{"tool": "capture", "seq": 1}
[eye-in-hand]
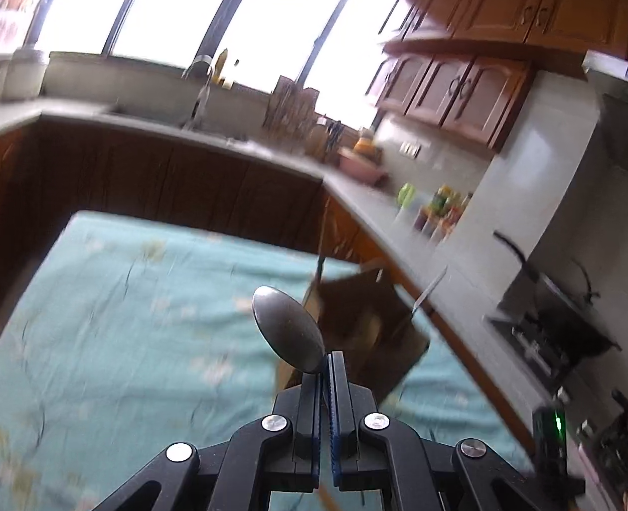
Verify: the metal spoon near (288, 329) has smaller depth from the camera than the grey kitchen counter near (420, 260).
yes
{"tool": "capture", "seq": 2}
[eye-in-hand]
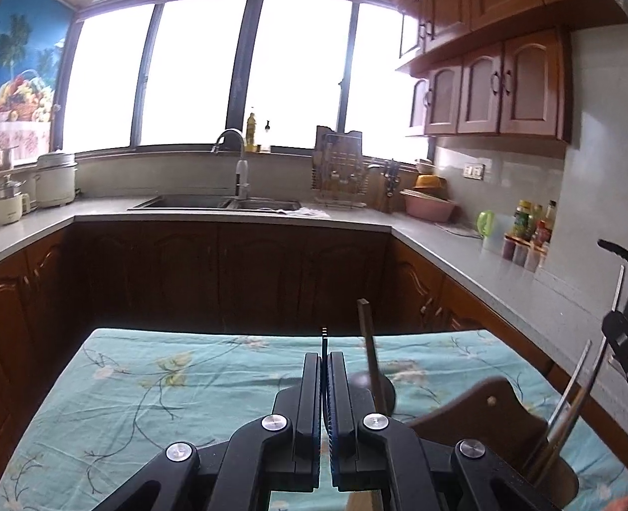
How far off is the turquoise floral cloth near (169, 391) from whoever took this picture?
319 millimeters
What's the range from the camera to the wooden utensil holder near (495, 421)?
128 millimeters
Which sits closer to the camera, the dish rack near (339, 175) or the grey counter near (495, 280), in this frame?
the grey counter
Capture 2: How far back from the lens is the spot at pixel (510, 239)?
970 millimeters
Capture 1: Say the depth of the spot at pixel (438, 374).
511 millimeters
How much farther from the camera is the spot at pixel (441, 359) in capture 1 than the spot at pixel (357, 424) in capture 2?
484 millimeters
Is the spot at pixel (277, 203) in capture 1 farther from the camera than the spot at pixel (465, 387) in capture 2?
yes
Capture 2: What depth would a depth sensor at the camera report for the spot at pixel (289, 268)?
1273 millimeters
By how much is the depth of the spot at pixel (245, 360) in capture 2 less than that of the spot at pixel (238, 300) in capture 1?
69 millimeters
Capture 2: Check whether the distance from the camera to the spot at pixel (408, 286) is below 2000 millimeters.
yes
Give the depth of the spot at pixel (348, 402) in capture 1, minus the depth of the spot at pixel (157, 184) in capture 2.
-1557 millimeters
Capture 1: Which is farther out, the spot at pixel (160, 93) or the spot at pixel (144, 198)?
the spot at pixel (160, 93)
